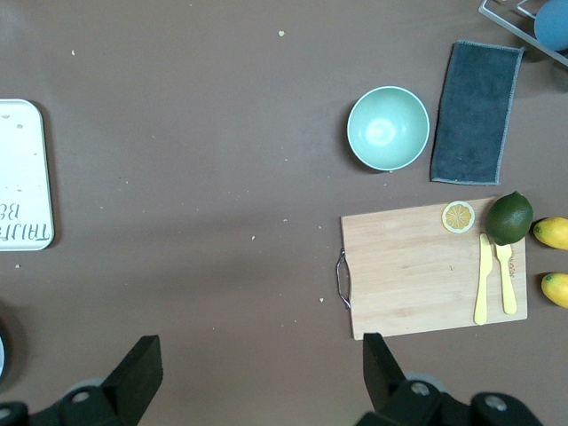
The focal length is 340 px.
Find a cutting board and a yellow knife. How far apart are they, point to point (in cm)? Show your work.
Cutting board: pixel (413, 270), depth ≈ 61.9 cm
Yellow knife: pixel (485, 256), depth ≈ 61.5 cm
Gap in the image plane ≈ 13.3 cm
Depth gap = 61.9 - 61.5 = 0.4 cm
Total distance = √(gap in the image plane² + depth gap²) = √(13.3² + 0.4²) = 13.3 cm
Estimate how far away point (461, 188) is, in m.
0.611
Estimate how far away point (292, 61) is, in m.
0.583
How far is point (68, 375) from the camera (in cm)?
66.1
